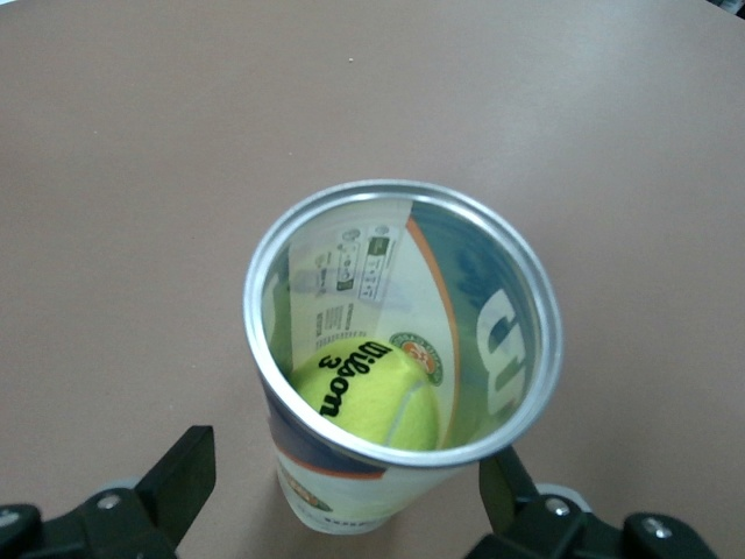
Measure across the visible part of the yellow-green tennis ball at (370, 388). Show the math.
Real size ≈ 5.7 cm
Edge pixels: (310, 358), (438, 422)
Size in pixels = √((438 − 310)² + (422 − 358)²) = 143 px
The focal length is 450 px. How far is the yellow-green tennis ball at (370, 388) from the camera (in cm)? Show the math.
Distance = focal length × real size / size in pixels = 450 × 5.7 / 143 = 17.9 cm
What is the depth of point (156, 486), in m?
0.115
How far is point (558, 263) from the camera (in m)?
0.397
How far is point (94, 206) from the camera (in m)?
0.337
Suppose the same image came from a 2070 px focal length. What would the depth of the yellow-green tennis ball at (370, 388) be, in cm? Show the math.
Distance = focal length × real size / size in pixels = 2070 × 5.7 / 143 = 82.5 cm
